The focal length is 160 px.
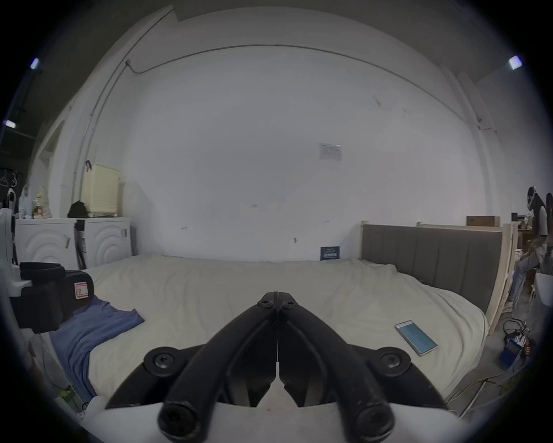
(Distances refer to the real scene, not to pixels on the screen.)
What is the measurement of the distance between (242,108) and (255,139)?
382mm

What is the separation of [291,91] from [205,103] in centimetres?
89.5

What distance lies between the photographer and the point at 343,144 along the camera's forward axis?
1.36 m

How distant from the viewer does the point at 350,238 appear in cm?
136.6

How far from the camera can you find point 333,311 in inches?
21.28

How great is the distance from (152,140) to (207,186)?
934 mm

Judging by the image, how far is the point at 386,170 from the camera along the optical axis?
1365 millimetres

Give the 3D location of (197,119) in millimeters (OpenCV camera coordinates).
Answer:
(-782, -1012, 1302)

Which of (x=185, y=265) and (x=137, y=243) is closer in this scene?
(x=185, y=265)

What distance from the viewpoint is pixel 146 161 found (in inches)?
51.01

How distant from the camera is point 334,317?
0.50 m

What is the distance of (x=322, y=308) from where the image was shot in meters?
0.57

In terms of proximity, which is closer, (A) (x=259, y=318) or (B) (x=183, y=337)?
(A) (x=259, y=318)

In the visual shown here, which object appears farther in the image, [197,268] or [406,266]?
[197,268]

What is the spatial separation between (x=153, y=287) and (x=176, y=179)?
1055 mm

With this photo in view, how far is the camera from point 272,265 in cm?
118.1

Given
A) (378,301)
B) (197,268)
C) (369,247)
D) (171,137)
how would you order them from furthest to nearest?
(171,137) → (369,247) → (197,268) → (378,301)

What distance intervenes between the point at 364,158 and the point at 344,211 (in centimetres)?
57.9

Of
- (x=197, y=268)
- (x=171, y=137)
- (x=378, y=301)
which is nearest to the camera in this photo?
(x=378, y=301)

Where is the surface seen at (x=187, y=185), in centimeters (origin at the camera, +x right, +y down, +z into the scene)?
(-80.0, -32.9, 131.9)

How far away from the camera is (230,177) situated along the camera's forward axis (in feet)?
4.37

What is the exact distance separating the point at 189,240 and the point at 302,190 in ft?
3.56

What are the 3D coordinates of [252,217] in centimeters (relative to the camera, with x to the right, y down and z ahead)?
(-19.8, -4.0, 134.2)
